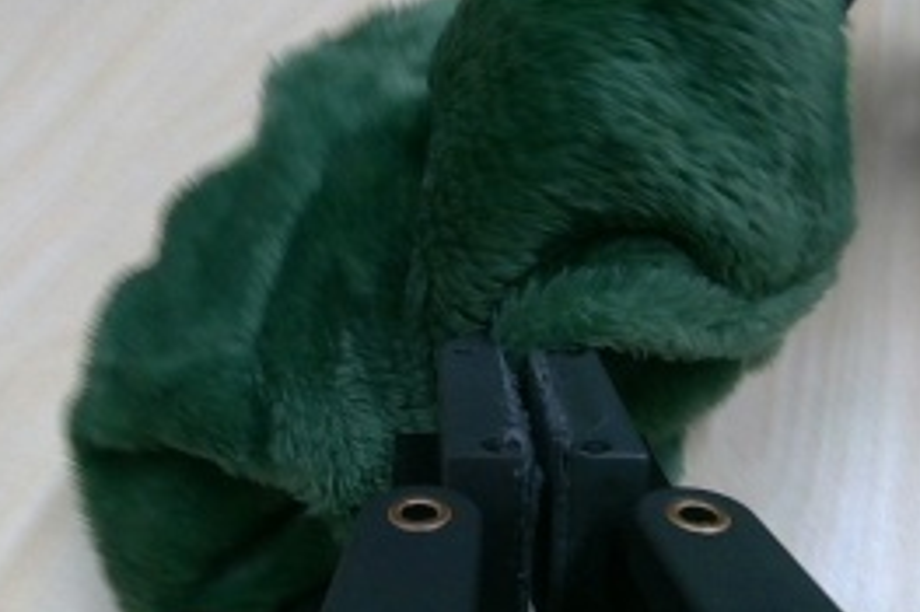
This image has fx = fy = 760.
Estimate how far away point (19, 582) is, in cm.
16.8
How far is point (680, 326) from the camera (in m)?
0.10
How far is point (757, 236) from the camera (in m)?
0.09
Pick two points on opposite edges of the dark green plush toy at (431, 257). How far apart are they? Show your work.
Real size ~ 12.5 cm
Opposite edges: (79, 396), (844, 94)
Apparent size = sqrt((844 - 79)**2 + (396 - 94)**2) = 822 px
